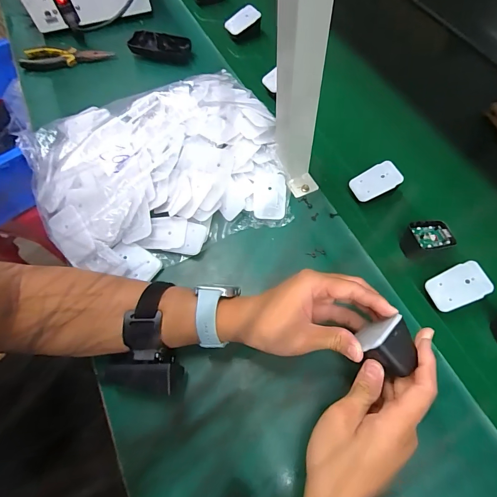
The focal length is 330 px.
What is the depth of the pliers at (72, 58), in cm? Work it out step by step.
Opposite edges: (19, 59), (112, 59)
Real span across the line of sight ≈ 17.4 cm
Span in the image = 112 - 19 = 93 px
Distance from the camera = focal length * real span / span in the image = 330 * 17.4 / 93 = 61.7 cm
